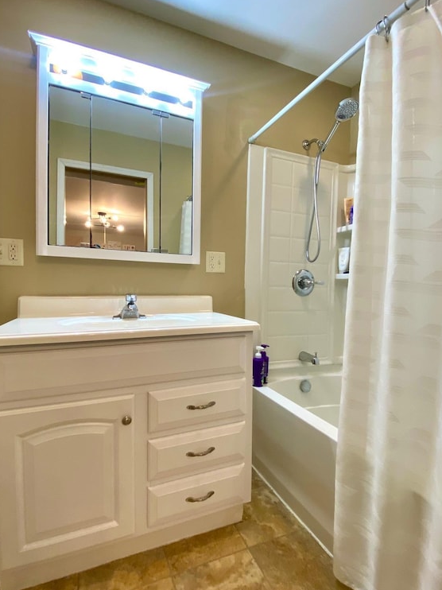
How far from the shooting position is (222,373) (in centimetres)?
110

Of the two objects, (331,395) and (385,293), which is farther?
(331,395)

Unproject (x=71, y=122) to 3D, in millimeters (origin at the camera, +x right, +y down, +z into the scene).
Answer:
(-649, -747, 1313)

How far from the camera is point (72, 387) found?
90cm

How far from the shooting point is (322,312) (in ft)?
6.18

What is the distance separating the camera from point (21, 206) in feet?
4.05

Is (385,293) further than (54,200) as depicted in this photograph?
No

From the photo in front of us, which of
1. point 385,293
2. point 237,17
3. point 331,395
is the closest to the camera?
point 385,293

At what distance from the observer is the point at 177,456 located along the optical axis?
104cm

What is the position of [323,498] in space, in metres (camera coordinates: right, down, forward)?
(0.37, 0.74, 1.09)

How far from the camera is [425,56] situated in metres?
0.73

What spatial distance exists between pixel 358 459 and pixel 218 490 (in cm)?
54

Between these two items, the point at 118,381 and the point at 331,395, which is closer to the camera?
the point at 118,381

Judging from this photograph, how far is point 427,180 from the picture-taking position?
723mm

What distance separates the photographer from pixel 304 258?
1.83 meters

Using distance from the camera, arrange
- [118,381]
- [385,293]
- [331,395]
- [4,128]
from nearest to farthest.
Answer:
1. [385,293]
2. [118,381]
3. [4,128]
4. [331,395]

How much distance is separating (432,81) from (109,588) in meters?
1.67

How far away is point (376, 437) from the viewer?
2.60ft

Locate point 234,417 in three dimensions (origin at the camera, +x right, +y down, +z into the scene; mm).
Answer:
(49, 463, 1133)

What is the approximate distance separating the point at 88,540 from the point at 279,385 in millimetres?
1078

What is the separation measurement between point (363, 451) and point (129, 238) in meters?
1.23

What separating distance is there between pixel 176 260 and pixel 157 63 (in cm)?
94

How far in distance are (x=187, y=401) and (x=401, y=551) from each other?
70cm
